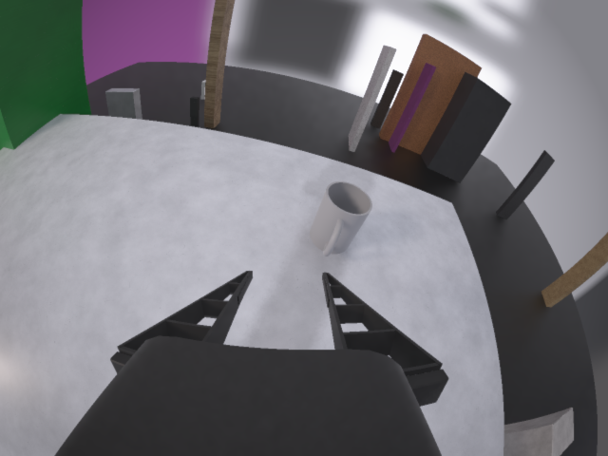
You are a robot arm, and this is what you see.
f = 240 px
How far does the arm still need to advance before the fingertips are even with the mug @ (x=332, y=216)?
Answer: 0.169 m
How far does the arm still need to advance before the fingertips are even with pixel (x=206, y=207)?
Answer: 0.225 m
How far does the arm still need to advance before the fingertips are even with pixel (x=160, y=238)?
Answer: 0.154 m
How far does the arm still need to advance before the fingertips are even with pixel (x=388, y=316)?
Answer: 0.137 m
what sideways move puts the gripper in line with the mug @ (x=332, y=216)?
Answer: right: 0.052 m
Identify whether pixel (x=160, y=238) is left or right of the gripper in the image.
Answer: left
